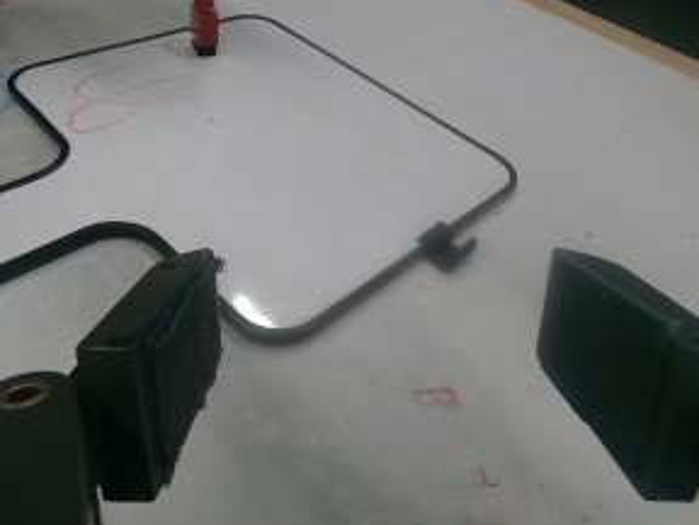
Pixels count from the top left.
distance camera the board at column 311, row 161 ~23.5 cm
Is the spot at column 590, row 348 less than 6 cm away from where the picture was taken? No
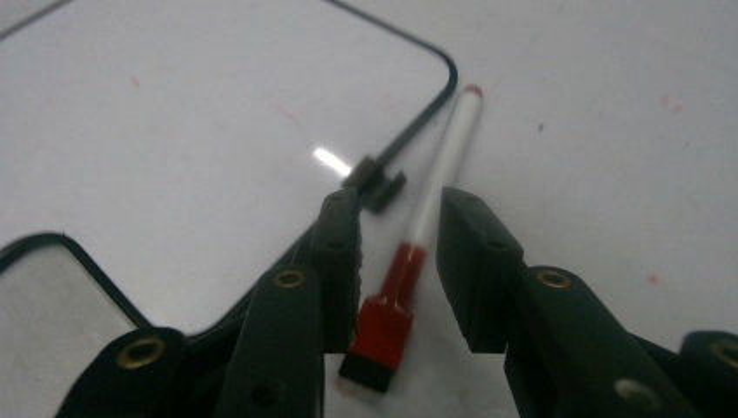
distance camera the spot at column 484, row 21 ~18.4 cm
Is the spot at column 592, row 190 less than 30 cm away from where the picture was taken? Yes
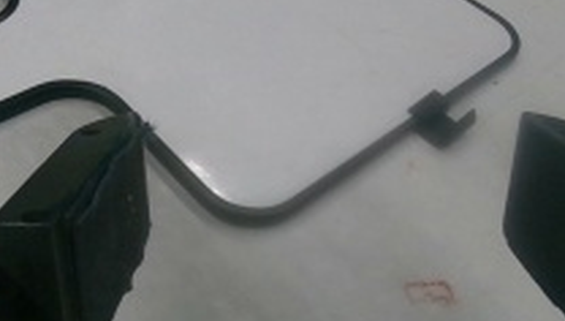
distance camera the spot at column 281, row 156 ~18.5 cm
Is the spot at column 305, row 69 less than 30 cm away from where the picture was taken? Yes
